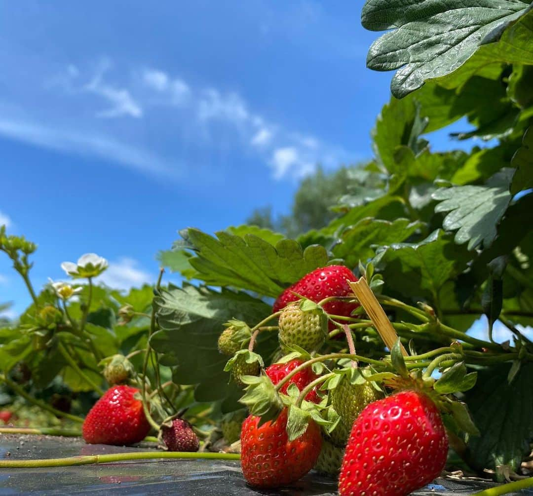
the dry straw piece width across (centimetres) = 0.6
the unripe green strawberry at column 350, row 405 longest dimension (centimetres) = 2.4
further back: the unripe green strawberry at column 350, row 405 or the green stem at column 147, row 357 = green stem
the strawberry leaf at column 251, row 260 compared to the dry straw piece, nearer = dry straw piece
